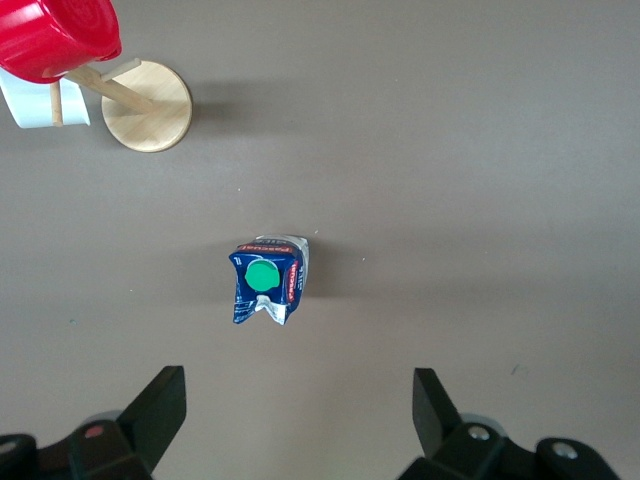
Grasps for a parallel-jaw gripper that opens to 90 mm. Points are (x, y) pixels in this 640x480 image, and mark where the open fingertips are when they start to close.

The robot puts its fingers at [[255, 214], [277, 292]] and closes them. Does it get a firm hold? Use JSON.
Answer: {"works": false, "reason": "finger_hits_object"}

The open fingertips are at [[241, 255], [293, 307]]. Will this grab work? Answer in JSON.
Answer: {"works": false, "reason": "too_narrow"}

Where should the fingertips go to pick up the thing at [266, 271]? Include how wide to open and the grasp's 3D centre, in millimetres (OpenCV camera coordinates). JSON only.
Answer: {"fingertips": [[231, 281], [305, 282]], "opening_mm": 81, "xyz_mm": [-60, 41, 424]}

